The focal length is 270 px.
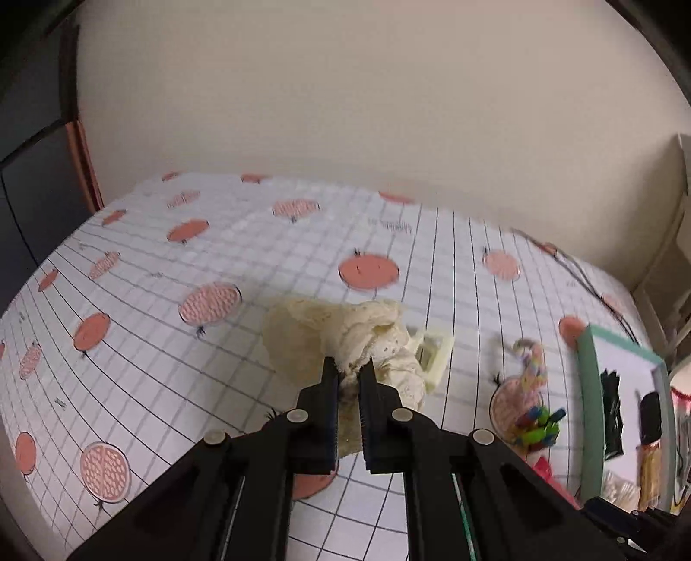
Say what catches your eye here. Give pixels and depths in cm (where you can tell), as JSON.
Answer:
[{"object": "cream lace cloth", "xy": [345, 340]}, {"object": "cream clip", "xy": [434, 352], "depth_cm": 19.4}]

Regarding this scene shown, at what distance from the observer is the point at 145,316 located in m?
0.236

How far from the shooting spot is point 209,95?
1.371 feet

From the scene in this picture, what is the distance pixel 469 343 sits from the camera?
0.235 m

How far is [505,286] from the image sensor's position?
0.295 metres

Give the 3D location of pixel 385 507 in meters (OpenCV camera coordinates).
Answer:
(0.028, 0.143, 0.137)

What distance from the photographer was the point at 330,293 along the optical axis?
0.273 metres

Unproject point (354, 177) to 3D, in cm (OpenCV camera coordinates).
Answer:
(1.9, -23.0, 47.3)

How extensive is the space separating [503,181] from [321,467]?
496 mm

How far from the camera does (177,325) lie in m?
0.232

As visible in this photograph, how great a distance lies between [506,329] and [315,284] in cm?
21.5

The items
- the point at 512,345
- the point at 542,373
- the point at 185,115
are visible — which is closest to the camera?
the point at 542,373

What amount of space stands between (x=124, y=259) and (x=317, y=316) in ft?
1.230

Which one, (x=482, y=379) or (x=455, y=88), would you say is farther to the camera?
(x=455, y=88)

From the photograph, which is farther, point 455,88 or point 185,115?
point 185,115

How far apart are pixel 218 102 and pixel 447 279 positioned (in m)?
0.599

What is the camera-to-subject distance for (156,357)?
0.204 metres

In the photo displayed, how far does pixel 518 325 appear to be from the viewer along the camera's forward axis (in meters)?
0.252
